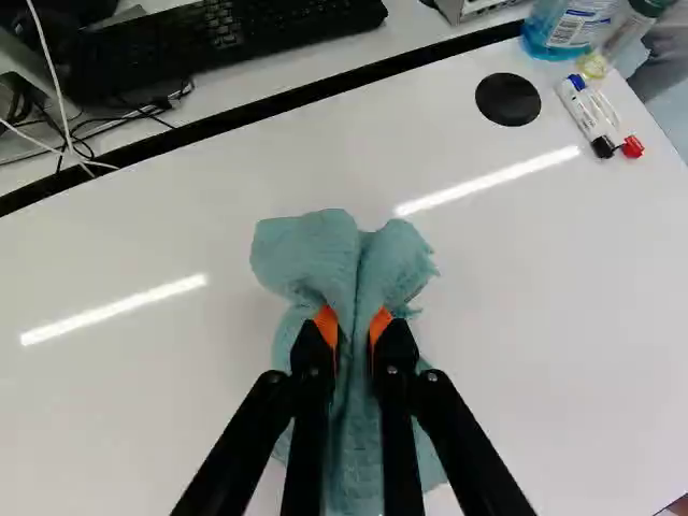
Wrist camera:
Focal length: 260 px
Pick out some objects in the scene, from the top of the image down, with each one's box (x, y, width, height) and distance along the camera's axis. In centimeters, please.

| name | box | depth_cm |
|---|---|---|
| black keyboard | [67, 0, 320, 103] | 33.4 |
| clear plastic bottle | [522, 0, 95, 60] | 32.2 |
| black round disc | [475, 73, 66, 54] | 35.0 |

